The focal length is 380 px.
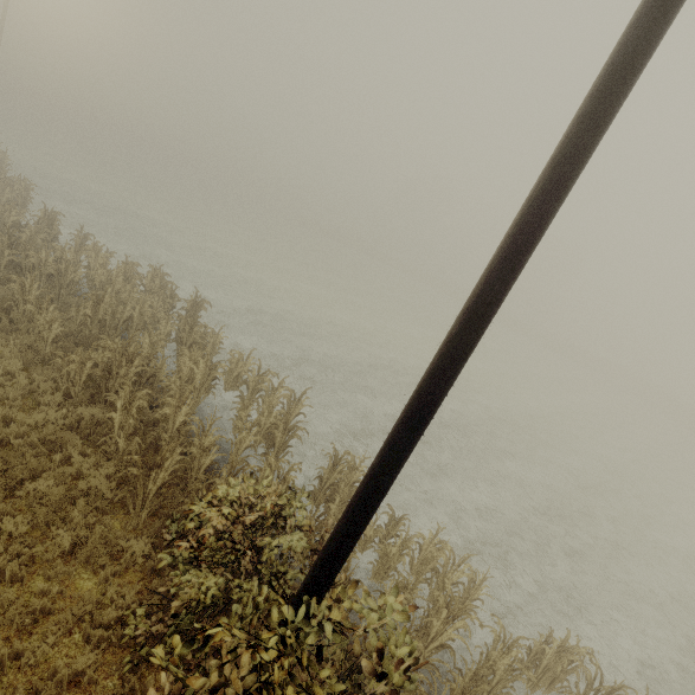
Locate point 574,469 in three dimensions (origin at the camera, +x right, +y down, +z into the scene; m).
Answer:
(11.70, 6.23, 19.45)

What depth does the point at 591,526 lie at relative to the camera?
14978 mm

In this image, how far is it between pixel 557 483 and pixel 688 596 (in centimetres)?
523

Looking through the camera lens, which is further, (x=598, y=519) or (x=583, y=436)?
(x=583, y=436)

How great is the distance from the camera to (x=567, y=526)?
14.3 metres

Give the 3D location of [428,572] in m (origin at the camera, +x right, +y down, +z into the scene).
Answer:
(1.86, 5.16, 8.78)

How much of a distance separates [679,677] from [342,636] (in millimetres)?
11896

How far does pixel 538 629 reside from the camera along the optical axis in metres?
9.44

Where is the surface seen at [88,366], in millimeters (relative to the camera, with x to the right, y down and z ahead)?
(-6114, 431, 9018)

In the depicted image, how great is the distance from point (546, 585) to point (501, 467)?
567 cm

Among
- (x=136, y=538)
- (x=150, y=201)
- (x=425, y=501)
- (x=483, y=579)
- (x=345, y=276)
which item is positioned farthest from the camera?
(x=345, y=276)

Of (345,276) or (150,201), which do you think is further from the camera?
(345,276)

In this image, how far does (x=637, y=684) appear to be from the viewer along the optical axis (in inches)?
361

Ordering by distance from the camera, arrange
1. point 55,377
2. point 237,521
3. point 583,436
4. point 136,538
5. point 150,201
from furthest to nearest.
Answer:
point 150,201 > point 583,436 > point 55,377 > point 136,538 > point 237,521

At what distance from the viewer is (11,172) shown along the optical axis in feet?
82.3

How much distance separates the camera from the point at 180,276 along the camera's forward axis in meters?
21.0

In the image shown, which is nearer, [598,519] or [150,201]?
[598,519]

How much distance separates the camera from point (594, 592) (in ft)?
37.9

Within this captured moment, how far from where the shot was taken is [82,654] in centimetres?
551

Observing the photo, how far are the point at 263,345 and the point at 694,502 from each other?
27.0 m
